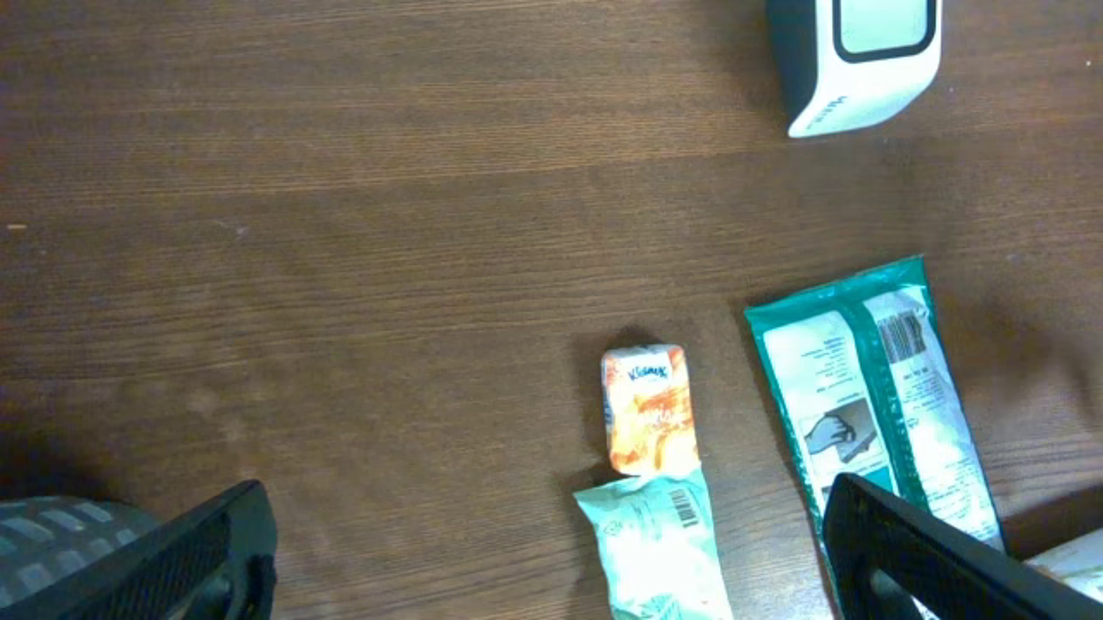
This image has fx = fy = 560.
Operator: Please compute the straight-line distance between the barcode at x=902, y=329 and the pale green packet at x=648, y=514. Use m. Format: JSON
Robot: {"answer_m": 0.221}
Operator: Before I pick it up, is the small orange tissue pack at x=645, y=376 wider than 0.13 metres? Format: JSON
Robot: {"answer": false}
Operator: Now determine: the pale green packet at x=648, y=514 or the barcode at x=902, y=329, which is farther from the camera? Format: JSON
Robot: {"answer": "barcode"}
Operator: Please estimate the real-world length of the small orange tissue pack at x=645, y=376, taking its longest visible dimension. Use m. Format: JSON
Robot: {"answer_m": 0.080}
